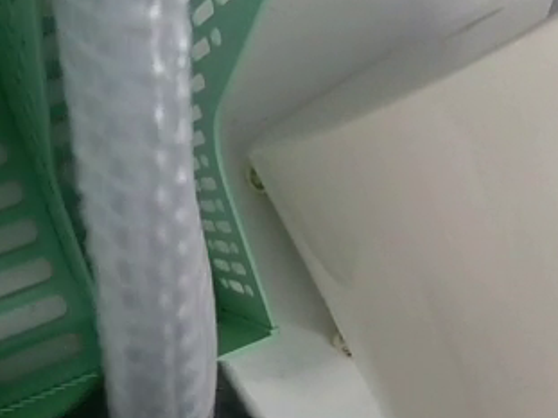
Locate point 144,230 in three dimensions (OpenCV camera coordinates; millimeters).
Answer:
(-13, 2, 69)

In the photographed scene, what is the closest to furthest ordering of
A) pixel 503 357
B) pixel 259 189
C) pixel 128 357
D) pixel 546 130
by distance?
1. pixel 128 357
2. pixel 546 130
3. pixel 503 357
4. pixel 259 189

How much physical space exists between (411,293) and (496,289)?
1.32 inches

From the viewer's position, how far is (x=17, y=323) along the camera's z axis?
0.395 meters

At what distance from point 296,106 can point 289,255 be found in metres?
0.096

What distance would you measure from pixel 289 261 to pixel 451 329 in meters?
0.190

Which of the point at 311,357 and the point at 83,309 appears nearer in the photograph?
the point at 83,309

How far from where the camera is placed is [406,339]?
0.301 m

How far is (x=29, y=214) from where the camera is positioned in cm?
39.9

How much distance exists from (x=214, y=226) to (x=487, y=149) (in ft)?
0.578

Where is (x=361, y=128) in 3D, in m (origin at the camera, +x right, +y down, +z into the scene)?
(0.030, -0.029, 0.270)

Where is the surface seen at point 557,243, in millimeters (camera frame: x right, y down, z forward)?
(95, 13, 256)

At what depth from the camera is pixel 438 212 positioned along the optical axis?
0.267 m

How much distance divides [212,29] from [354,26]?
20.2 centimetres

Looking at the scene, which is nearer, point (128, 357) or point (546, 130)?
point (128, 357)

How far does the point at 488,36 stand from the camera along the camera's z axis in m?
0.279

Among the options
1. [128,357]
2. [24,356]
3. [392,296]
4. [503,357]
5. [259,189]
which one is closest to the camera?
[128,357]

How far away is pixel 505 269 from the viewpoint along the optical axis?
26.4cm

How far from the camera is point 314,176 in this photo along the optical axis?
0.298 m

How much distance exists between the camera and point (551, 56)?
242 mm

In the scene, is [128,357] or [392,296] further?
[392,296]

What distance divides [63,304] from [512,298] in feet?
0.836

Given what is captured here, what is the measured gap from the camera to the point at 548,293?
261mm
